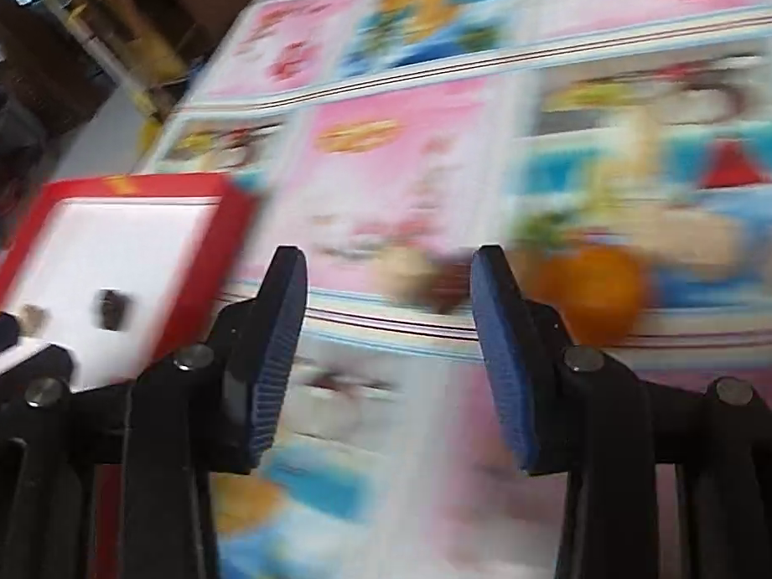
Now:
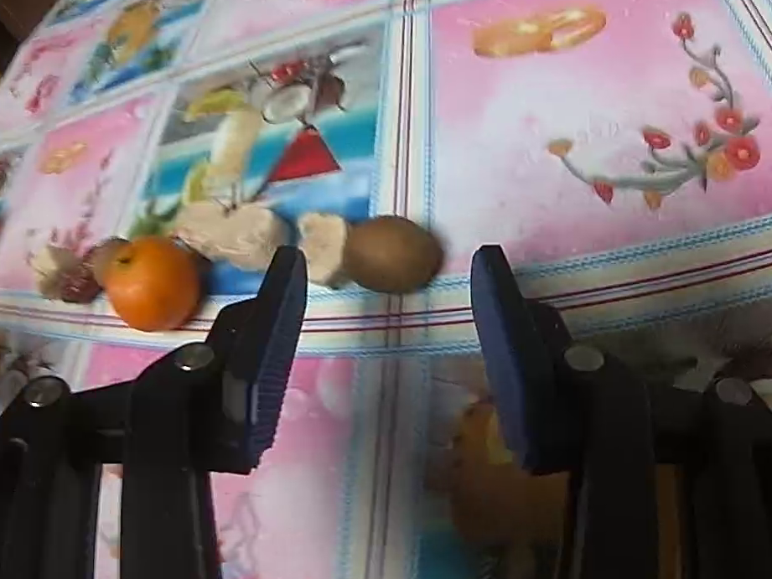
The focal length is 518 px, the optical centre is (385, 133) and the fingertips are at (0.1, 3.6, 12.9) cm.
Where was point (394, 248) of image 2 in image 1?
out of view
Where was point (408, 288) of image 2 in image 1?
out of view
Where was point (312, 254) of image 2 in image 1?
out of view
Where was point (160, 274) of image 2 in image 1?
[625, 284]
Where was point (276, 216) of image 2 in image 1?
[732, 225]
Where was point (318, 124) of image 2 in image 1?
[743, 131]
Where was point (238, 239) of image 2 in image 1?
[694, 247]
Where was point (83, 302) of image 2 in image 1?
[434, 312]
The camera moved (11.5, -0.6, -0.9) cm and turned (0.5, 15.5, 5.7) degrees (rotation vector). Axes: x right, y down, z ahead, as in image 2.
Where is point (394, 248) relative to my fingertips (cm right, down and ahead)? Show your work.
In image 1: out of view, so can't triangulate
Depth ≈ 13.9 cm
Right of the camera = (x − centre x) × depth / focal length = (394 − 385) × 13.9 / 518 = 0.2 cm
Down from the camera = (y − centre y) × depth / focal length = (248 − 133) × 13.9 / 518 = 3.1 cm
Offset = (right, down, depth) − fingertips = (0.2, 3.1, 13.9) − (0.1, 3.6, 12.9) = (0.1, -0.5, 1.0) cm
Between the fingers? maybe
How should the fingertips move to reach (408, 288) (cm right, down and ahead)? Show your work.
In image 1: out of view, so can't triangulate
Depth ≈ 14.3 cm
Right of the camera = (x − centre x) × depth / focal length = (408 − 385) × 14.3 / 518 = 0.6 cm
Down from the camera = (y − centre y) × depth / focal length = (288 − 133) × 14.3 / 518 = 4.3 cm
Offset = (right, down, depth) − fingertips = (0.6, 4.3, 14.3) − (0.1, 3.6, 12.9) = (0.5, 0.7, 1.4) cm
Between the fingers? maybe
